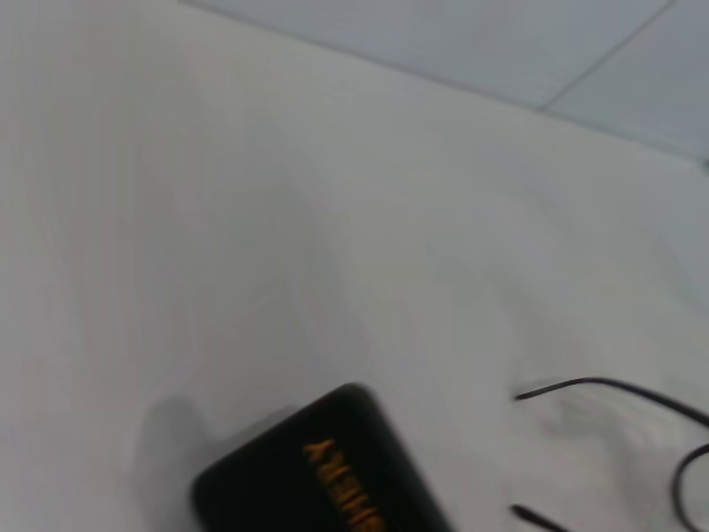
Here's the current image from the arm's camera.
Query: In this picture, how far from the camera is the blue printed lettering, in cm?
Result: not found
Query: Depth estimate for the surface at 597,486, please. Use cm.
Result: approximately 39.0 centimeters
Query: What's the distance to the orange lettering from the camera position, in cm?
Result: approximately 21.9 centimeters
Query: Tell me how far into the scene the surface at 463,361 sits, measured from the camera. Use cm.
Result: approximately 37.2 centimeters
